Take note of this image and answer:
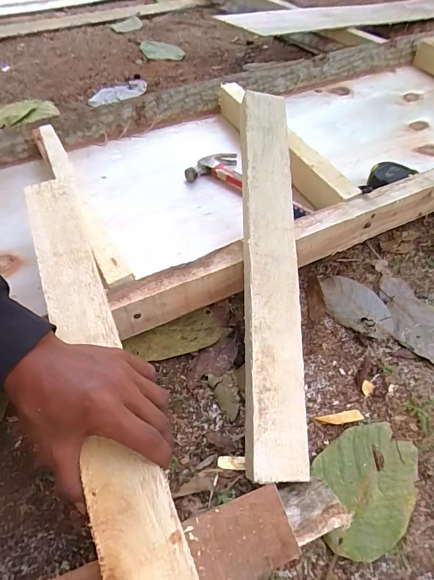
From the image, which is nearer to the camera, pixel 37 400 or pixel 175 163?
pixel 37 400

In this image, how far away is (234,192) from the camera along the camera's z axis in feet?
2.203

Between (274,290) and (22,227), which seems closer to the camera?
(274,290)

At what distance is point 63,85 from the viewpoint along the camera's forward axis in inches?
44.06

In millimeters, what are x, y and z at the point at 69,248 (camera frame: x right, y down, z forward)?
(-172, -48, 447)

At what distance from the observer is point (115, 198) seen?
26.02 inches

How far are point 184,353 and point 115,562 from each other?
0.267 metres

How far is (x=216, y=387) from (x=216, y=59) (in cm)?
130.1

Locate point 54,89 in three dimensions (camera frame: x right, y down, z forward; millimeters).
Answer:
(-442, -543, 1038)

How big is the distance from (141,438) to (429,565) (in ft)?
1.008

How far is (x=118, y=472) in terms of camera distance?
1.017 feet

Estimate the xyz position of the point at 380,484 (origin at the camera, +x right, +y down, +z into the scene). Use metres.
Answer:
(0.172, 0.204, 0.402)

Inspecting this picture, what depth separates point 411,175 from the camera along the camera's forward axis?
61.2 centimetres

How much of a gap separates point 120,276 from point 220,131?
18.90 inches

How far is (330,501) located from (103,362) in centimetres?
24.7

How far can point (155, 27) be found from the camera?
144.7cm

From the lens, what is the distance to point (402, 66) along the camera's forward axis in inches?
38.40

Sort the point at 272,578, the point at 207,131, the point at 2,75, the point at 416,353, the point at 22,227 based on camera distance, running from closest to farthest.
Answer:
1. the point at 272,578
2. the point at 416,353
3. the point at 22,227
4. the point at 207,131
5. the point at 2,75

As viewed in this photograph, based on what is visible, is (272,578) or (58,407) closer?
(58,407)

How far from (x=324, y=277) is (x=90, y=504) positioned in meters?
0.445

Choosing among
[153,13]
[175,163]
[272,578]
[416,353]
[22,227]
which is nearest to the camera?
[272,578]

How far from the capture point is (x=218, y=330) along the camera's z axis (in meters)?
0.545

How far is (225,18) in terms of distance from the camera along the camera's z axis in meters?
1.144
